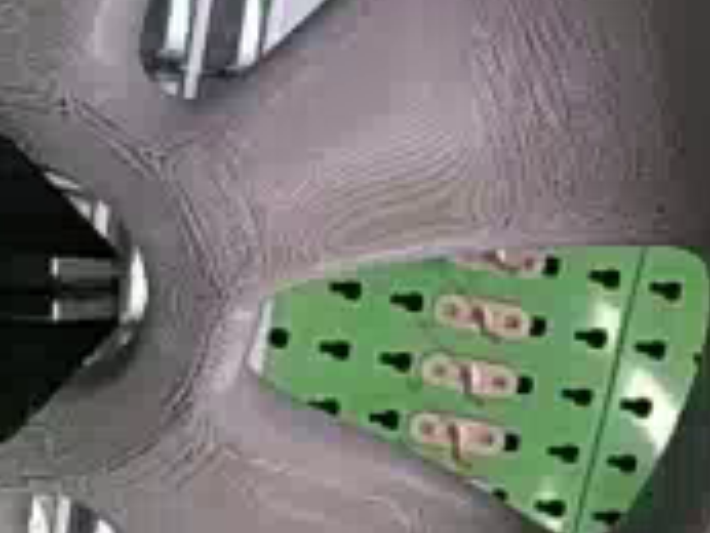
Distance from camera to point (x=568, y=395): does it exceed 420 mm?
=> Yes
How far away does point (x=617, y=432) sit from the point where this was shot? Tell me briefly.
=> 706 mm or so.
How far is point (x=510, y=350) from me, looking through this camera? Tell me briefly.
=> Around 703 mm.
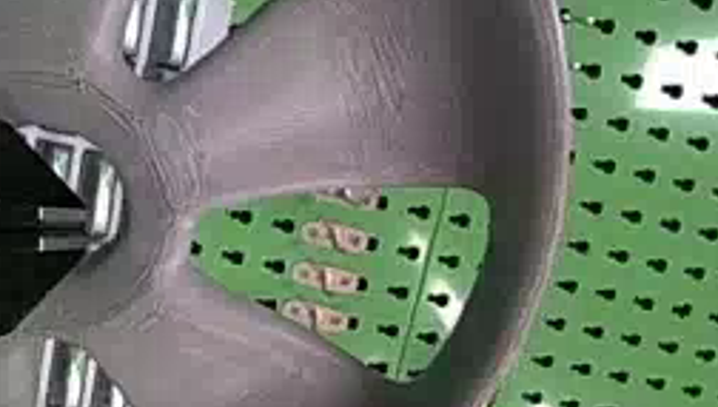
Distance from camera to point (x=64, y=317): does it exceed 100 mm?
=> Yes
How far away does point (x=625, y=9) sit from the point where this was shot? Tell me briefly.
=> 702 mm or so.
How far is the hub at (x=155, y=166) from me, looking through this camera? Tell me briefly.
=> Around 159 mm.
